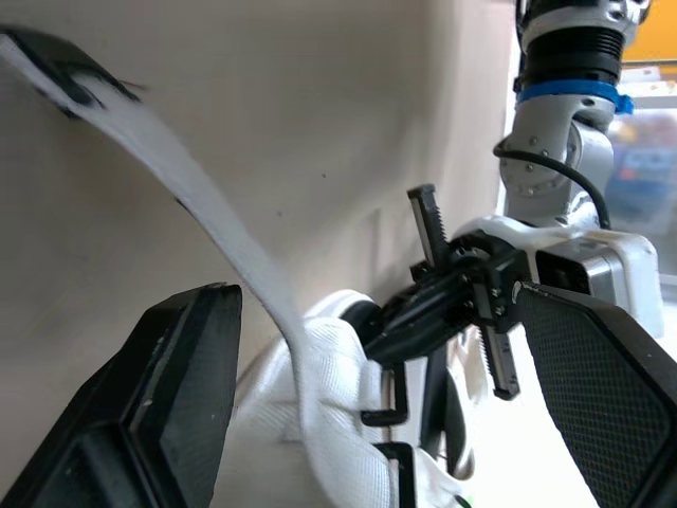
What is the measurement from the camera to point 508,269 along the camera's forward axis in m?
0.198

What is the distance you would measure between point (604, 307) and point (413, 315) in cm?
12.7

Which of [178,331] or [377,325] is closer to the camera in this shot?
[178,331]

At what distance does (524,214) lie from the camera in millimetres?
254

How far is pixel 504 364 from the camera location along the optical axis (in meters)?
0.222

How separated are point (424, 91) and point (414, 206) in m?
0.078

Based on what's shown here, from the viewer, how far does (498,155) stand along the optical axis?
262 mm

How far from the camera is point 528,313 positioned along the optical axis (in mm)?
101

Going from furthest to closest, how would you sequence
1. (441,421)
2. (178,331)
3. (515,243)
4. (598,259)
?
(441,421), (515,243), (598,259), (178,331)

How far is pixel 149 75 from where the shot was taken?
0.086 m

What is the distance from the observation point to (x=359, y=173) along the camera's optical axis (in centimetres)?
19.3

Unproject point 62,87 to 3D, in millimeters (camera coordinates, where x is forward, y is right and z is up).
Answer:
(68, -46, 28)

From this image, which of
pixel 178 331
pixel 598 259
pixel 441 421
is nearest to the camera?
pixel 178 331

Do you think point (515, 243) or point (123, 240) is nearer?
point (123, 240)

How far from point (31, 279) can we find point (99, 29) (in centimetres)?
4.7

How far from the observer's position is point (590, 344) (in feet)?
0.242

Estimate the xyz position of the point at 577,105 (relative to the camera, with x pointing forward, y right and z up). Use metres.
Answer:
(0.227, 0.129, 0.084)

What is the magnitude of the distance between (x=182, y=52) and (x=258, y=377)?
9.9cm

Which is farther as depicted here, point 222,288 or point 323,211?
point 323,211

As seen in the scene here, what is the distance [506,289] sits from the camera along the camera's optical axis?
0.199m

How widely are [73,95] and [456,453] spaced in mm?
322

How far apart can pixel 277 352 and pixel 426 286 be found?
0.092 metres

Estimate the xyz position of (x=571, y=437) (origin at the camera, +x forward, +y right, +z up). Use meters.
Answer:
(0.079, 0.044, -0.034)
